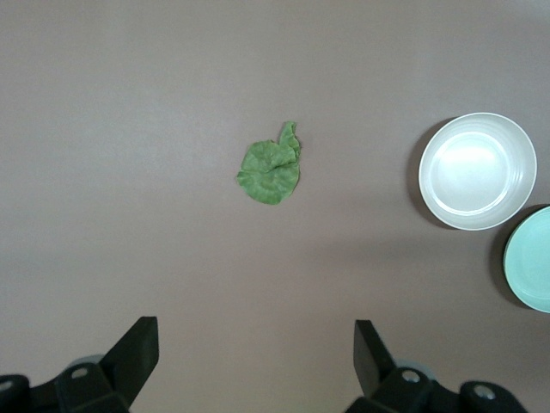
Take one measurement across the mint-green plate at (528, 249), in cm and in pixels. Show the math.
True size ≈ 15.4 cm
Edges: (526, 218), (526, 304)
Apparent size = 304 − 218 = 86 px
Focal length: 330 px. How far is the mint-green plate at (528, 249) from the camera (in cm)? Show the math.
Distance = focal length × true size ÷ apparent size = 330 × 15.4 ÷ 86 = 59.1 cm
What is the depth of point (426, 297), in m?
0.61
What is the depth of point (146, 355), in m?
0.14
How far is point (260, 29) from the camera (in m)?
0.55
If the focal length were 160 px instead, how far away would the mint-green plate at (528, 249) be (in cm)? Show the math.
Distance = focal length × true size ÷ apparent size = 160 × 15.4 ÷ 86 = 28.7 cm
